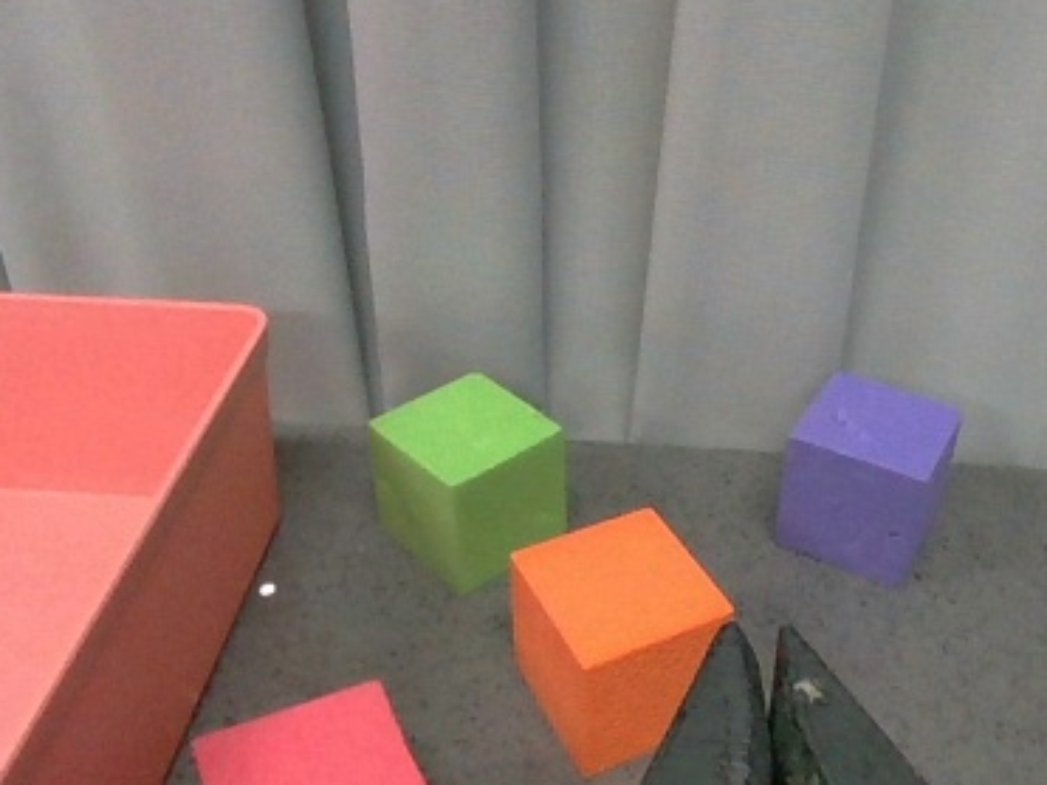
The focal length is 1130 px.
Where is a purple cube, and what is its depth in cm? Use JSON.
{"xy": [870, 447], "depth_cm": 47.6}
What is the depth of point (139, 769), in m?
0.37
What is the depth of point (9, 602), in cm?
46.5
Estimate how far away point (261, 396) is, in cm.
45.9
